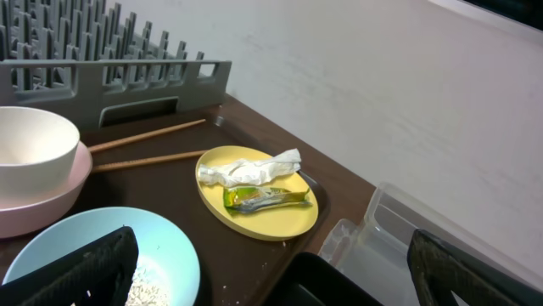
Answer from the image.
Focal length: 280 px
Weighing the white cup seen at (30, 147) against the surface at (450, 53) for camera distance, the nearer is the white cup seen at (30, 147).
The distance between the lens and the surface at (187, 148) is 43.0 cm.
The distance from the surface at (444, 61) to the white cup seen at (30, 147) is 61.1 cm.
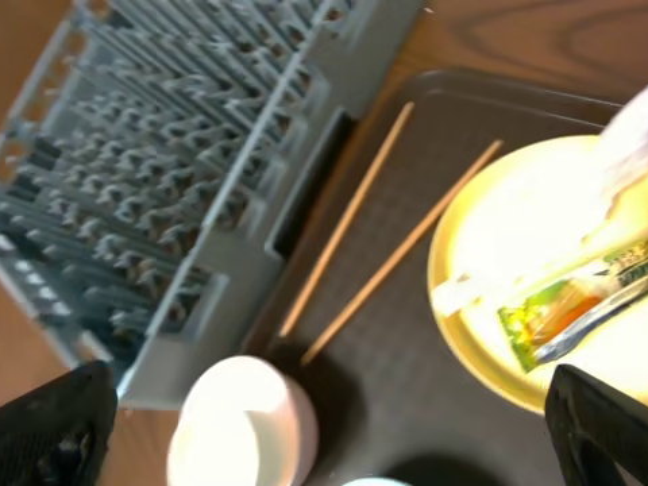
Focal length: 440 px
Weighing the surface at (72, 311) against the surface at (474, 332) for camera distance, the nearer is the surface at (474, 332).
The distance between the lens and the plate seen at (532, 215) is 29.6 cm.
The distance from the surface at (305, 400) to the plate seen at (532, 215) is 21.6 cm.
